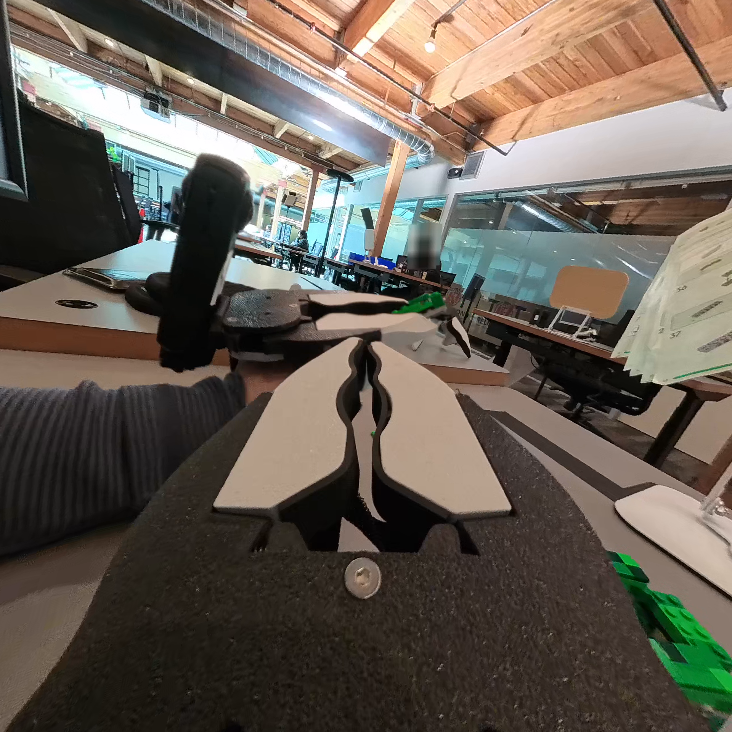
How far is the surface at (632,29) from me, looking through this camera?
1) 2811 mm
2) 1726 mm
1) 2811 mm
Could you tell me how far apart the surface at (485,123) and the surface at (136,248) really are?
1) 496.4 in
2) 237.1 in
2) 237.1 in
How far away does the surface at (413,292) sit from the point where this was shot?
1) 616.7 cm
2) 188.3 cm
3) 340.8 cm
3) 340.8 cm
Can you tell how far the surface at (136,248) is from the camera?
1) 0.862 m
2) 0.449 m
1) 0.862 m
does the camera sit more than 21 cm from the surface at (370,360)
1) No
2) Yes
1) No
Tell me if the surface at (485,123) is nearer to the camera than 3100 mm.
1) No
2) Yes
1) No
